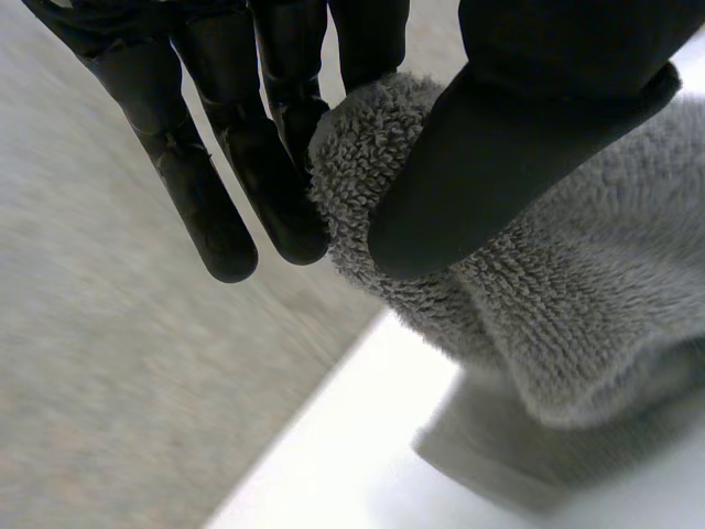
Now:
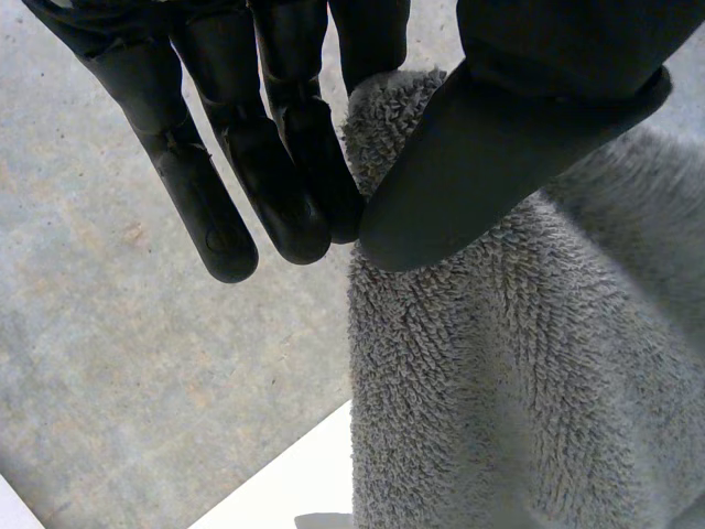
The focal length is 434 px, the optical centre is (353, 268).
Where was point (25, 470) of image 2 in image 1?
out of view
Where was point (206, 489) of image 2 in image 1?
out of view
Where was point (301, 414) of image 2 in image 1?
[220, 474]
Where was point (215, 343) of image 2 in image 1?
[86, 414]
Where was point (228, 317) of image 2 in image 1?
[98, 377]
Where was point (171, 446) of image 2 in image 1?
out of view
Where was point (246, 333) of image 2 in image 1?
[127, 391]
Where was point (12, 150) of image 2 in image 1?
out of view
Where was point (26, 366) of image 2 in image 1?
out of view
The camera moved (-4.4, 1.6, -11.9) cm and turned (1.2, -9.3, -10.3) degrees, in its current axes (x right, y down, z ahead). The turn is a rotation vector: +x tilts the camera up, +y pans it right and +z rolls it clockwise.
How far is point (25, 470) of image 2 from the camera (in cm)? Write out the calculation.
Same point in image 1: out of view, so can't triangulate
Depth by eye ≈ 60.8 cm
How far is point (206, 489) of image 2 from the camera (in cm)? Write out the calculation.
Same point in image 1: out of view, so can't triangulate
Depth by eye ≈ 65.9 cm
